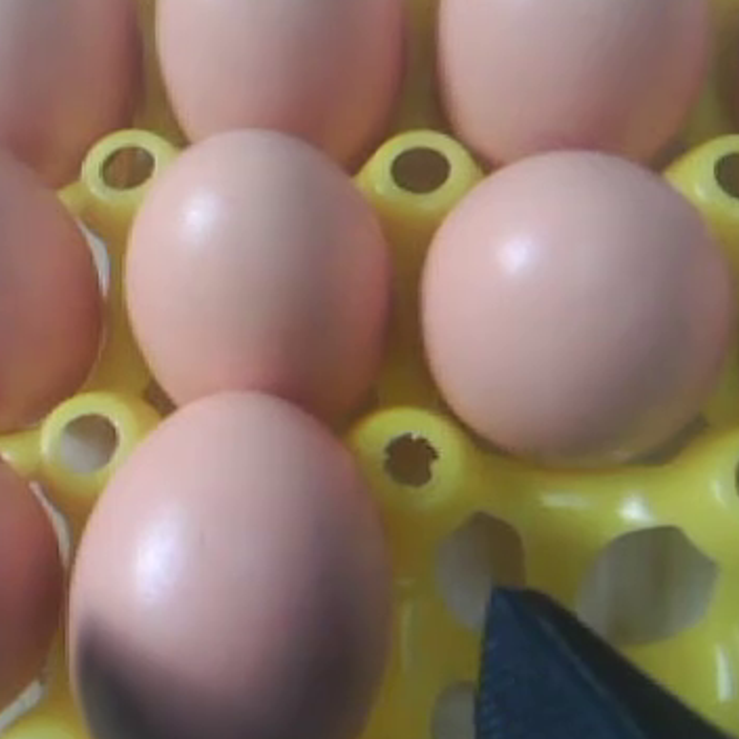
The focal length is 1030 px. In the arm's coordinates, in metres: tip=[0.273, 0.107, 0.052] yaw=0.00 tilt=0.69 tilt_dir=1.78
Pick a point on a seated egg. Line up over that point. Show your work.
Seated egg: pixel (231, 605)
Going straight down, the gripper lands at: (234, 658)
Error right in the image ≈ 0.001 m
Error up in the image ≈ 0.005 m
Image right, in the arm's axes = (cos(yaw), sin(yaw)) = (cos(0.00), sin(0.00)) = (1.000, 0.000)
Image up, in the arm's axes = (-sin(yaw), cos(yaw)) = (0.000, 1.000)
Move = error right × image right + error up × image up = 0.001 × (1.000, 0.000) + 0.005 × (0.000, 1.000) = (0.001, 0.005) m
Target = tip + move = (0.273, 0.107) + (0.001, 0.005) = (0.274, 0.112) m
Length of the move = √(0.001² + 0.005²) = 0.005 m
Lined up before the move (within 0.02 m)? 0.005 < 0.02, so yes
